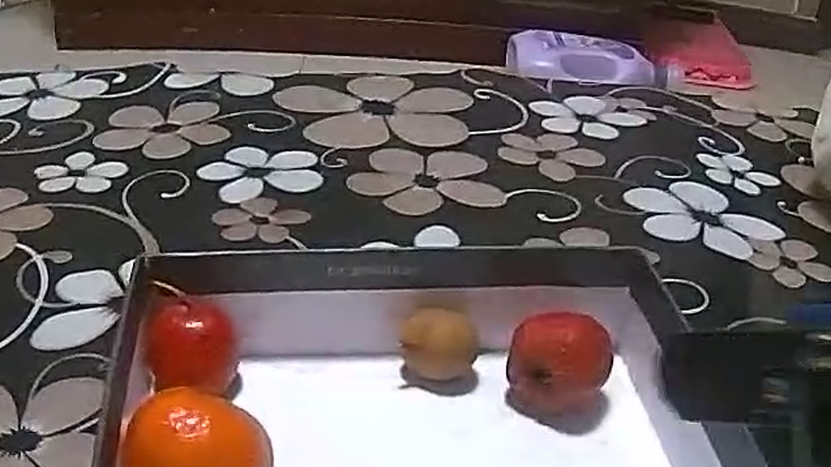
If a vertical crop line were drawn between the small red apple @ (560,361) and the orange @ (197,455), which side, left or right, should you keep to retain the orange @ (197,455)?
Left.
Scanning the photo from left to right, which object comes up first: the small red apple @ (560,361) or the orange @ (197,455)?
The orange.
